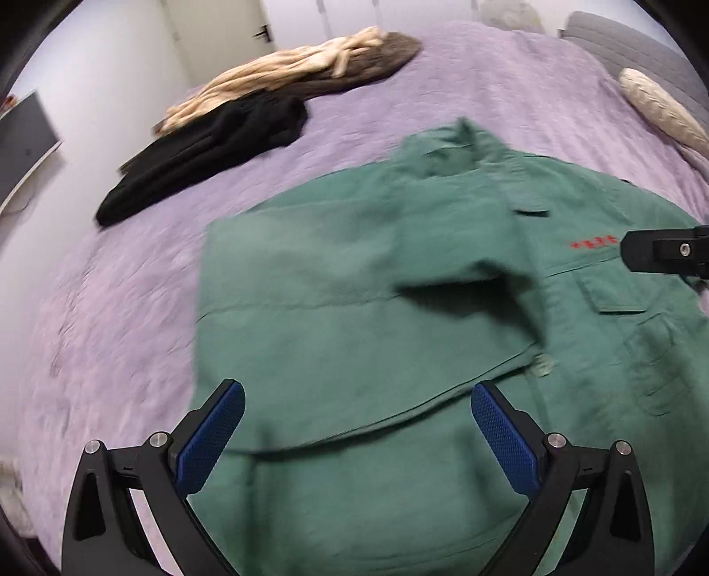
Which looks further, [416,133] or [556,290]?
[416,133]

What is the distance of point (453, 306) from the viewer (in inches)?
7.31

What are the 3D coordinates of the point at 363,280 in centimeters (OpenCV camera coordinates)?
(0.7, -1.6, 21.2)

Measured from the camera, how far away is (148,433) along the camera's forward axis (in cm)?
15.8

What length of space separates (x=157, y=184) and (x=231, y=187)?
194 millimetres

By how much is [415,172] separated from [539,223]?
14.3cm

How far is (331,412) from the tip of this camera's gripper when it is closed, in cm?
4.5

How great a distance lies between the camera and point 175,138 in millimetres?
383

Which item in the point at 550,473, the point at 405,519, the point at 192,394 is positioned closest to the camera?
the point at 550,473

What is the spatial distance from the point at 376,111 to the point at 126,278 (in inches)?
18.85

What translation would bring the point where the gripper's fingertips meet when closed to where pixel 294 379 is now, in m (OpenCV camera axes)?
(-0.039, 0.017, 0.041)

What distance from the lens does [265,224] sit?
0.836ft

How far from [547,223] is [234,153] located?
0.440 meters

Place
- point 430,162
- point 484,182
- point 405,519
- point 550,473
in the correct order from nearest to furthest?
point 550,473, point 405,519, point 484,182, point 430,162

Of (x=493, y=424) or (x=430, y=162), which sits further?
(x=430, y=162)

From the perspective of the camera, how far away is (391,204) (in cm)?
24.5

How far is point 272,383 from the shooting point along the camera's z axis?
169mm

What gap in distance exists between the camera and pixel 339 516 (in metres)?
0.116

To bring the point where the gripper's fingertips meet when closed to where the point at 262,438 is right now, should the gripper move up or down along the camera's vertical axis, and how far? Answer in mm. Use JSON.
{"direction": "down", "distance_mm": 49}

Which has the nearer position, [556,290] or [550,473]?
[550,473]

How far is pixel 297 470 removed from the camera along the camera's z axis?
134 millimetres

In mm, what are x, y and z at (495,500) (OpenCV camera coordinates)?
(79, 111, 107)

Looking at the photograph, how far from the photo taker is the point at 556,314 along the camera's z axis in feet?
0.579

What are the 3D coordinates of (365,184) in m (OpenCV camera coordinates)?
(0.012, -0.123, 0.270)

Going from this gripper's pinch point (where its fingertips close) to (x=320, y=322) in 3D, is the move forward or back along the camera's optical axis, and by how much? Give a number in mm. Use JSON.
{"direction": "forward", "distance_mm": 64}

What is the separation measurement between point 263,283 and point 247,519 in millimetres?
179

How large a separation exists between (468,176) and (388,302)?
0.166 metres
